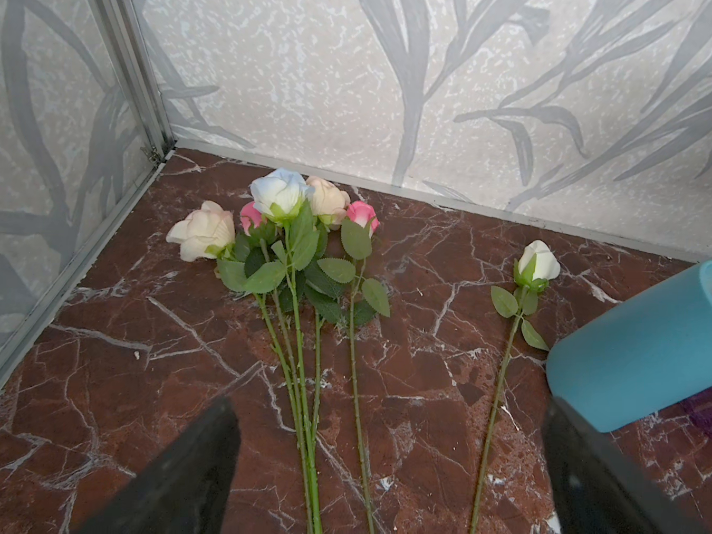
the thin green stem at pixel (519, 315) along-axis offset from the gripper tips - 31 cm
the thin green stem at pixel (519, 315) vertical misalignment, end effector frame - down by 24 cm
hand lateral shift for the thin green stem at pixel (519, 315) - right by 18 cm
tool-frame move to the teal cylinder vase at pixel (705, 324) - right by 25 cm, down by 11 cm, forward by 15 cm
